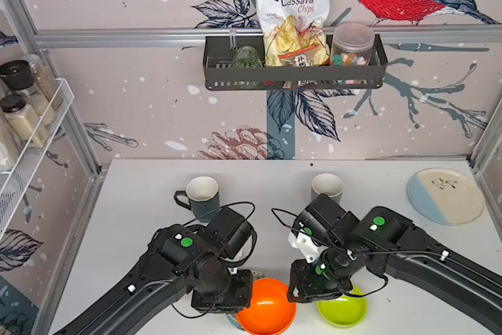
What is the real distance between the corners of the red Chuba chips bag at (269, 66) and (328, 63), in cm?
14.3
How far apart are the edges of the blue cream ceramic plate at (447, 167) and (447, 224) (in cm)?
20.5
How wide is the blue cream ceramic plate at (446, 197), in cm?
22.0
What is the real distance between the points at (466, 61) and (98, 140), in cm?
105.2
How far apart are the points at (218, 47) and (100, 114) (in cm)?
41.9
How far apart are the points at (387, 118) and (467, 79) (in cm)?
23.0
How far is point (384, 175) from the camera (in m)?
1.209
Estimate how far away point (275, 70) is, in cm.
87.4
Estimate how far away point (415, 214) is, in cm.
111.2
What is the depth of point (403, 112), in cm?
117.9
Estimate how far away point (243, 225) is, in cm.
62.3
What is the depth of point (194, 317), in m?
0.633
